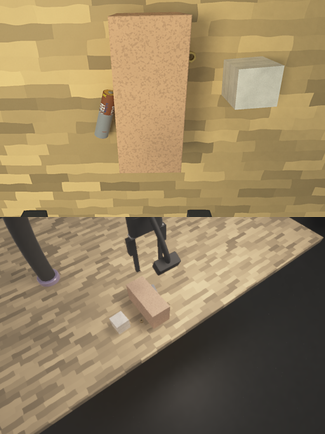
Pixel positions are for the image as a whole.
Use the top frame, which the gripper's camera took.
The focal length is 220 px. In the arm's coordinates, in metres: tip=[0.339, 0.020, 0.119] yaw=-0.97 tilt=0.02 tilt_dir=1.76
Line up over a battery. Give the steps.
Battery: at (105, 115)
Where the gripper would land: (129, 109)
Offset right in the picture ≈ -0.037 m
Offset up in the picture ≈ -0.039 m
Picture right, in the arm's axes = (cos(yaw), sin(yaw)) = (cos(-0.97), sin(-0.97)) = (0.565, -0.825)
Picture up, in the arm's axes = (-sin(yaw), cos(yaw)) = (0.825, 0.565)
Move = offset right * picture right + offset up * picture up = -0.037 * (0.565, -0.825) + (-0.039) * (0.825, 0.565) = (-0.053, 0.008) m
Target = tip + move = (0.339, 0.020) + (-0.053, 0.008) = (0.286, 0.028) m
Distance to move = sqrt((-0.053)^2 + 0.008^2) = 0.054 m
Lined up before moving (within 0.02 m)? 0.054 >= 0.02, so no
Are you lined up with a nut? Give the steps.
Nut: at (194, 57)
Where the gripper would land: (129, 109)
Offset right in the picture ≈ 0.081 m
Offset up in the picture ≈ 0.039 m
Picture right, in the arm's axes = (cos(yaw), sin(yaw)) = (cos(-0.97), sin(-0.97)) = (0.565, -0.825)
Picture up, in the arm's axes = (-sin(yaw), cos(yaw)) = (0.825, 0.565)
Move = offset right * picture right + offset up * picture up = 0.081 * (0.565, -0.825) + 0.039 * (0.825, 0.565) = (0.078, -0.045) m
Target = tip + move = (0.339, 0.020) + (0.078, -0.045) = (0.417, -0.025) m
Distance to move = sqrt(0.078^2 + (-0.045)^2) = 0.090 m
Lined up (within 0.02 m)? 0.090 >= 0.02, so no
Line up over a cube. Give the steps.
Cube: at (252, 82)
Where the gripper would land: (129, 109)
Offset right in the picture ≈ 0.141 m
Offset up in the picture ≈ 0.020 m
Picture right, in the arm's axes = (cos(yaw), sin(yaw)) = (cos(-0.97), sin(-0.97)) = (0.565, -0.825)
Picture up, in the arm's axes = (-sin(yaw), cos(yaw)) = (0.825, 0.565)
Move = offset right * picture right + offset up * picture up = 0.141 * (0.565, -0.825) + 0.020 * (0.825, 0.565) = (0.096, -0.105) m
Target = tip + move = (0.339, 0.020) + (0.096, -0.105) = (0.435, -0.085) m
Distance to move = sqrt(0.096^2 + (-0.105)^2) = 0.142 m
Lined up before moving (within 0.02 m)? 0.142 >= 0.02, so no
